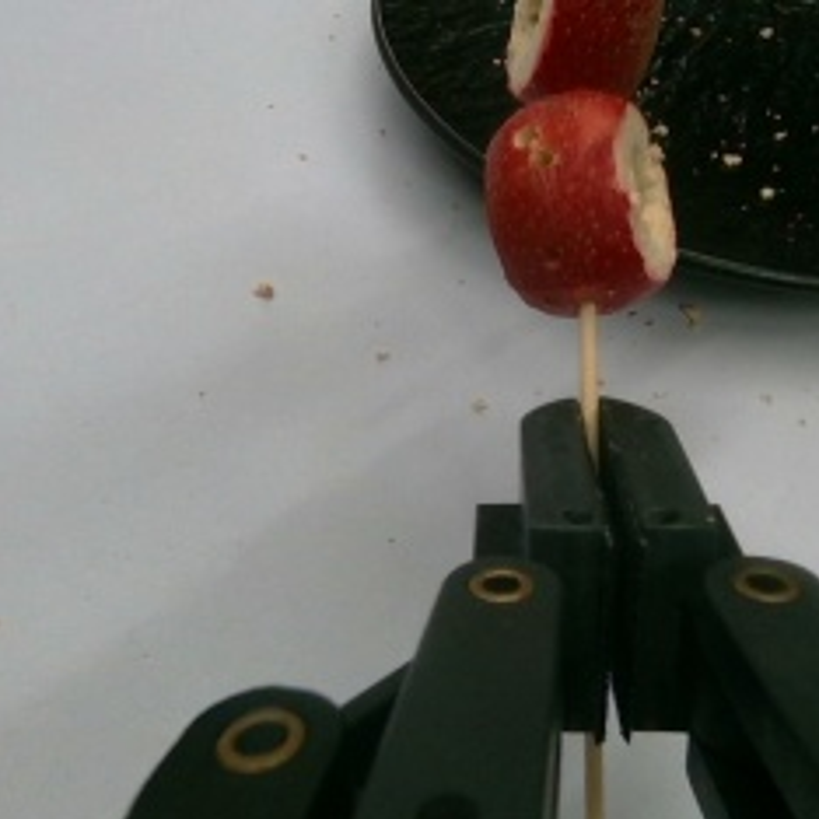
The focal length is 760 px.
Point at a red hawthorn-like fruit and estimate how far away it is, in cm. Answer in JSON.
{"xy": [579, 218], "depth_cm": 8.9}
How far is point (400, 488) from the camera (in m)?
0.145
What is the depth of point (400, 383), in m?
0.159
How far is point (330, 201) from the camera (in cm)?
18.8
